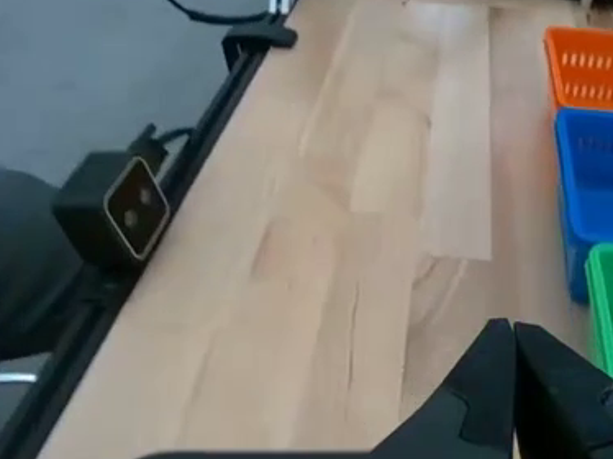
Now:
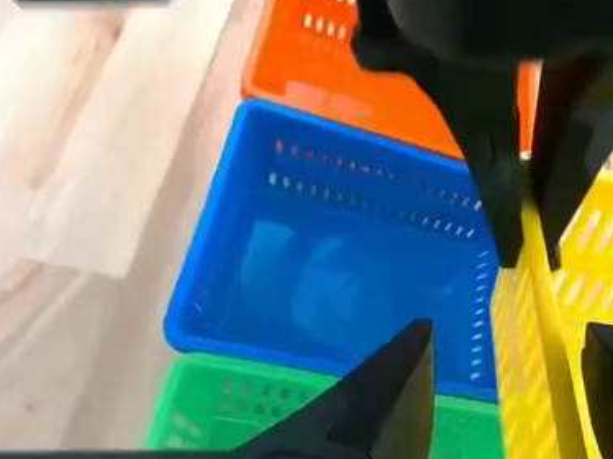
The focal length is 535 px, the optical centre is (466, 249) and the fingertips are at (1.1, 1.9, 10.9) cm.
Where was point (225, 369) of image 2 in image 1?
out of view
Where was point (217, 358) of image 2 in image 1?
out of view
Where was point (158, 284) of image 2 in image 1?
[514, 263]
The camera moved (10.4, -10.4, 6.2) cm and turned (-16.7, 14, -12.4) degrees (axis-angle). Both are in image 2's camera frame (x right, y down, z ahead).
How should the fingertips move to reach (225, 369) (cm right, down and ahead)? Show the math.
Match in image 1: out of view, so can't triangulate
Depth by eye ≈ 18.6 cm
Right of the camera = (x - centre x) · depth / focal length = (225 - 466) · 18.6 / 535 = -8.4 cm
Down from the camera = (y - centre y) · depth / focal length = (369 - 249) · 18.6 / 535 = 4.2 cm
From the fingertips = (right, down, depth) - fingertips = (-8.4, 4.2, 18.6) - (1.1, 1.9, 10.9) = (-9.5, 2.3, 7.7) cm
Would the fingertips close on that exact spot? no
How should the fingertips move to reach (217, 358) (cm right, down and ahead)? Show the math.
Match in image 1: out of view, so can't triangulate
Depth by eye ≈ 18.7 cm
Right of the camera = (x - centre x) · depth / focal length = (217 - 466) · 18.7 / 535 = -8.7 cm
Down from the camera = (y - centre y) · depth / focal length = (358 - 249) · 18.7 / 535 = 3.8 cm
From the fingertips = (right, down, depth) - fingertips = (-8.7, 3.8, 18.7) - (1.1, 1.9, 10.9) = (-9.8, 1.9, 7.8) cm
Would the fingertips close on that exact spot? no
